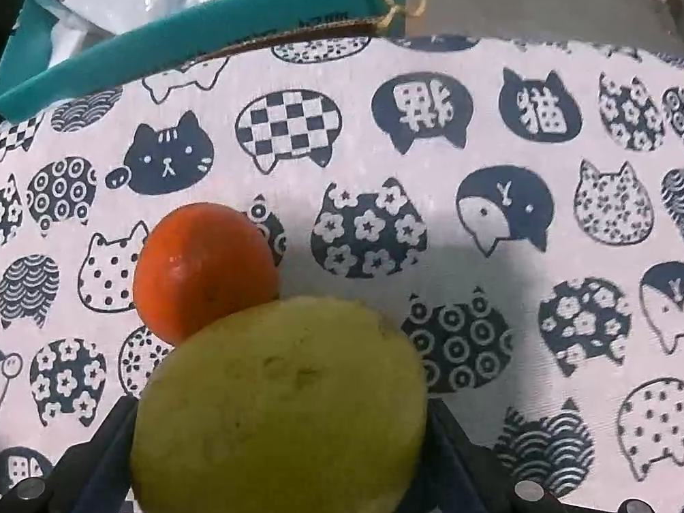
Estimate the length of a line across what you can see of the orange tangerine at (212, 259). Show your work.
Real size ≈ 4.4 cm
Edge pixels: (133, 297), (264, 236)
Size in the image = √((264 - 133)² + (297 - 236)²) = 145 px
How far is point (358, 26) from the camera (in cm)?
26.1
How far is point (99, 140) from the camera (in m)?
0.17
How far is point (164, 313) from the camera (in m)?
0.12
